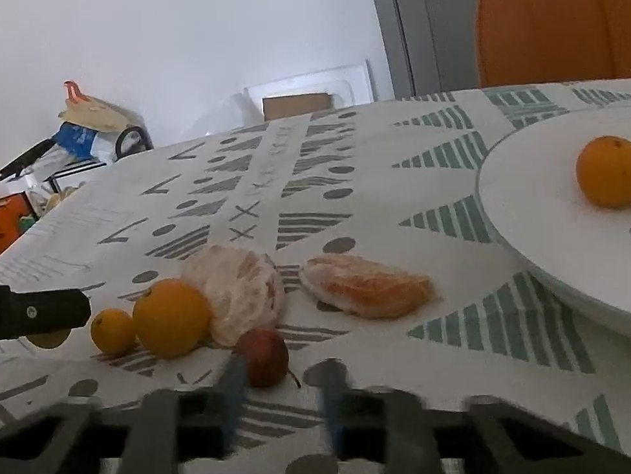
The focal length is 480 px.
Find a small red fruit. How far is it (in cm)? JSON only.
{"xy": [264, 357], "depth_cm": 19.4}
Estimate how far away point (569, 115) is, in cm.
25.8
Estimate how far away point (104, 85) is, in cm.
187.4
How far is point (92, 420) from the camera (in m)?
0.082
